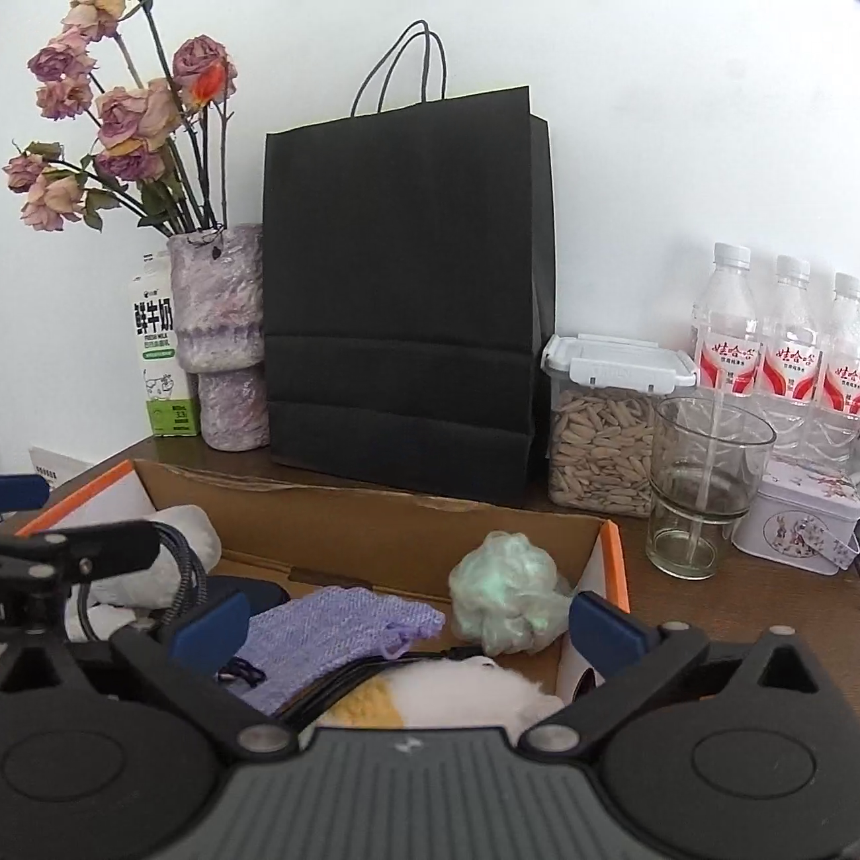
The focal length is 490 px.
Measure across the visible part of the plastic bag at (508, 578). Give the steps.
Real span ≈ 6.1 cm
Opposite edges: (505, 532), (515, 651)
Span in the image = √((515 − 505)² + (651 − 532)²) = 119 px
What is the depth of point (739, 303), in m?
0.324
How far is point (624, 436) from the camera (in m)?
0.345
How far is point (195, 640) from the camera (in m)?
0.095
